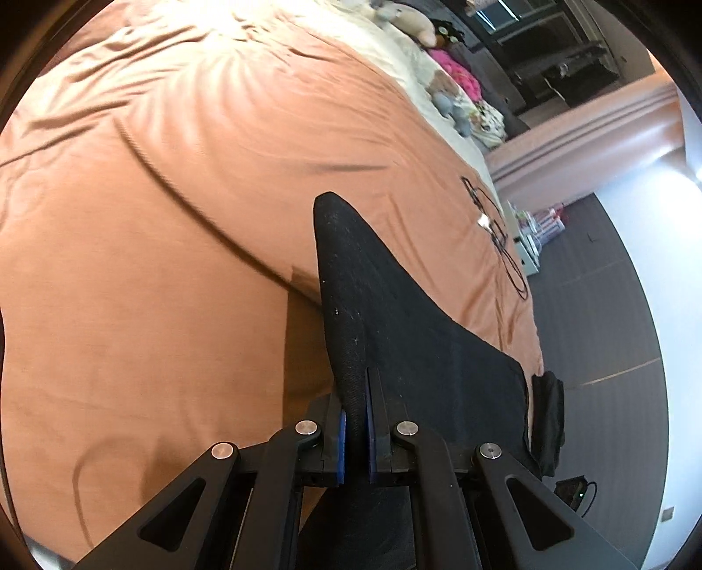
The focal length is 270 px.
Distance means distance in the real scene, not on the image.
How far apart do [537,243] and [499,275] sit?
1338 millimetres

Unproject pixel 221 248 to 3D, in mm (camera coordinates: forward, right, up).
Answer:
(202, -107, 45)

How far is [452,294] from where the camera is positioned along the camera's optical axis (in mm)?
430

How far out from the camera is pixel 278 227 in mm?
245

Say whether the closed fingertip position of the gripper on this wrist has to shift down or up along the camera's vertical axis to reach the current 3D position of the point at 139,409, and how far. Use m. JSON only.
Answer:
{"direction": "down", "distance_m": 0.035}

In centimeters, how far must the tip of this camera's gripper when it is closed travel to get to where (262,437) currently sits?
10.3

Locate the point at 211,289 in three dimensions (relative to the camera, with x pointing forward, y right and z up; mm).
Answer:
(187, -107, 10)

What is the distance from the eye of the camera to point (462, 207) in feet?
1.954

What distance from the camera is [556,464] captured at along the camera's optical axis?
50.3 centimetres

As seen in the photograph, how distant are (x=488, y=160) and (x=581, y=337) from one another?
1.219 meters

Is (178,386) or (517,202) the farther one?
(517,202)

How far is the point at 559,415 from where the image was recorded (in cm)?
56.7

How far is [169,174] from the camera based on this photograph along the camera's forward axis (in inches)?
7.04

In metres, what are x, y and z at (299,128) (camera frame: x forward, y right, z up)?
(0.309, -0.071, 0.238)

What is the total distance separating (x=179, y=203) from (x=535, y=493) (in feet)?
0.900

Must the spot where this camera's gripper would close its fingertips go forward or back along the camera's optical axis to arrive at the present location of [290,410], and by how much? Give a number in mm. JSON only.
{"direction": "forward", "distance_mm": 67}

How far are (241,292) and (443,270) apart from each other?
33.7 cm

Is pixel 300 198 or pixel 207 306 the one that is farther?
pixel 300 198

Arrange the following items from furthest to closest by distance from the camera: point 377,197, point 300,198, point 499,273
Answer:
1. point 499,273
2. point 377,197
3. point 300,198

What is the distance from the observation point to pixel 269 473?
0.057m

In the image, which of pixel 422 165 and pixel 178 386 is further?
pixel 422 165

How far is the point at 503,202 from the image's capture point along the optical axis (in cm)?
150.5

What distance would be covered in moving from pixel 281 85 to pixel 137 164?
28.0 centimetres

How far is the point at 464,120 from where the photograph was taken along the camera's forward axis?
1122mm

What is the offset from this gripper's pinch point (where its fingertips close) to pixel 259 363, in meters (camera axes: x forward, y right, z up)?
(0.064, -0.070, -0.011)

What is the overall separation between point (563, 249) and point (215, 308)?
2.057 meters

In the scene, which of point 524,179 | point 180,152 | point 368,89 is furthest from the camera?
point 524,179
